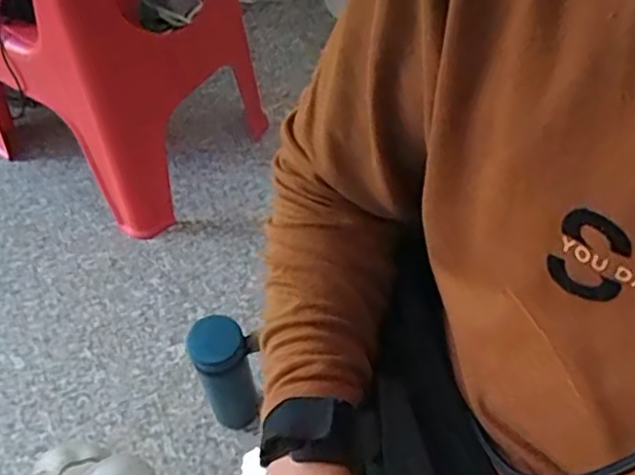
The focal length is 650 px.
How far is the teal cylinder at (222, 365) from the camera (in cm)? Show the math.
Opposite edges: (205, 316), (252, 423)
True size ≈ 15.2 cm
Apparent size = √((252 − 205)² + (423 − 316)²) = 117 px
Distance = focal length × true size / apparent size = 650 × 15.2 / 117 = 84.4 cm
